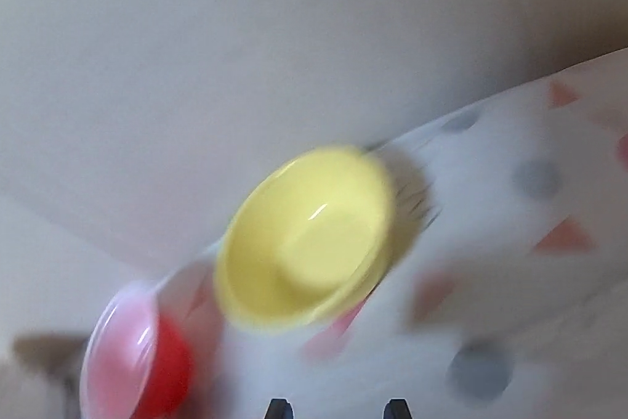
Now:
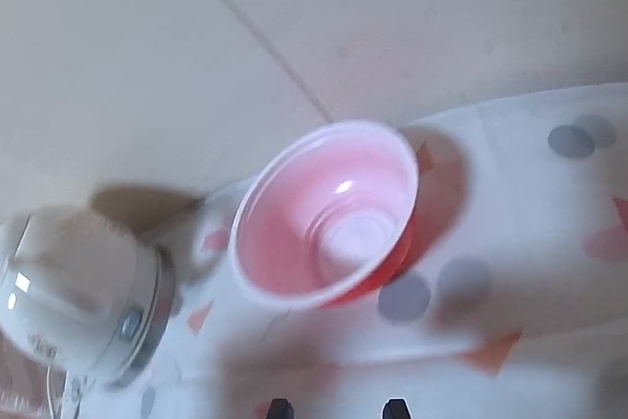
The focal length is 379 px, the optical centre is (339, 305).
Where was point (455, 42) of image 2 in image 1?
[205, 183]
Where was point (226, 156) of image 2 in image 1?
[89, 305]
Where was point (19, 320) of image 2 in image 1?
out of view
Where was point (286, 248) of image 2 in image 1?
[123, 383]
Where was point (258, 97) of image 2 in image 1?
[89, 263]
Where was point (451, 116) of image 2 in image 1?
[225, 244]
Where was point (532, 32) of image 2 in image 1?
[266, 147]
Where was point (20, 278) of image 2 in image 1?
out of view
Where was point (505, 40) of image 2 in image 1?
[245, 165]
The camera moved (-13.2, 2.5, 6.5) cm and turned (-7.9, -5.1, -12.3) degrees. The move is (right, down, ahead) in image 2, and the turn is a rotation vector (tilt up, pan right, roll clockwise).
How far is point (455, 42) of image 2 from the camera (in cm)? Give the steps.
Same point in image 1: (205, 183)
Lens distortion: too large to triangulate
Estimated depth ≈ 19.8 cm
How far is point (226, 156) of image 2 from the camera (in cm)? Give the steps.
Same point in image 1: (89, 305)
Lens distortion: too large to triangulate
Estimated depth ≈ 29.6 cm
